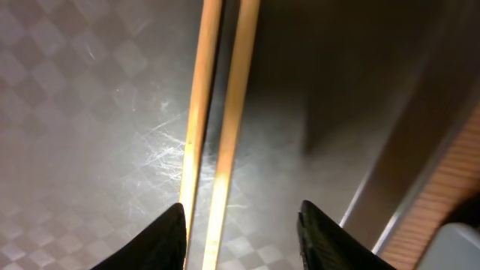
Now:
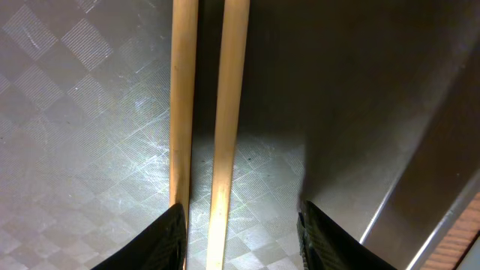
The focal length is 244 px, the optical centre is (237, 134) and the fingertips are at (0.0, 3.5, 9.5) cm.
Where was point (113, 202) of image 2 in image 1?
[133, 184]
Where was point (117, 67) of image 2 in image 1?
[151, 75]
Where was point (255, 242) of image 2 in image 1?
[248, 228]
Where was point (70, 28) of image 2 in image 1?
[120, 45]
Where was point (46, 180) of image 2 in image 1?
[82, 163]
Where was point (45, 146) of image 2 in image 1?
[85, 135]
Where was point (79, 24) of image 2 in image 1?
[126, 43]
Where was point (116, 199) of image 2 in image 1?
[136, 182]
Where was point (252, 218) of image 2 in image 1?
[246, 206]
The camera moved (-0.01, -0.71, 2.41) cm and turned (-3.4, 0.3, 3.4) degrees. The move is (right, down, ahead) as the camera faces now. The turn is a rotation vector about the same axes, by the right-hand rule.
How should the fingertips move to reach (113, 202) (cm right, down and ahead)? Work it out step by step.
Match in image 1: (133, 184)
Lens distortion: small
With the camera's turn undone = (133, 184) rotated by (3.4, -0.3, -3.4) degrees = (135, 175)
Disparity in y = 175 - 202 = -27 px
Pixels from centre = 175 - 134 = 41 px
Depth = (focal length * move down - pixels from centre * move ahead) / disparity = (244 * (-0.71) - 41 * 2.41) / (-27) = (-173.24 - 98.81) / (-27) = -272.05 / (-27) = 10.1 cm
Right of the camera = (x - centre x) * depth / focal length = (113 - 237) * 10.1 / 244 = -5.1 cm
Down from the camera = (y - centre y) * depth / focal length = (202 - 134) * 10.1 / 244 = 2.8 cm
Offset = (right, down, depth) - fingertips = (-5.1, 2.8, 10.1) - (0.0, 3.5, 9.5) = (-5.1, -0.7, 0.6) cm
Would the fingertips close on that exact spot? no
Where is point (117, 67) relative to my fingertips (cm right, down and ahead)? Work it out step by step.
Match in image 1: (151, 75)
Lens distortion: small
With the camera's turn undone = (151, 75) rotated by (3.4, -0.3, -3.4) degrees = (144, 65)
Disparity in x = 144 - 117 = 27 px
Pixels from centre = 144 - 237 = -93 px
Depth = (focal length * move right - pixels from centre * move ahead) / disparity = (244 * (-0.01) - (-93) * 2.41) / 27 = (-2.44 - (-224.13)) / 27 = 221.69 / 27 = 8.2 cm
Right of the camera = (x - centre x) * depth / focal length = (117 - 237) * 8.2 / 244 = -4.0 cm
Down from the camera = (y - centre y) * depth / focal length = (67 - 134) * 8.2 / 244 = -2.3 cm
Offset = (right, down, depth) - fingertips = (-4.0, -2.3, 8.2) - (0.0, 3.5, 9.5) = (-4.0, -5.8, -1.3) cm
Would the fingertips close on that exact spot? no
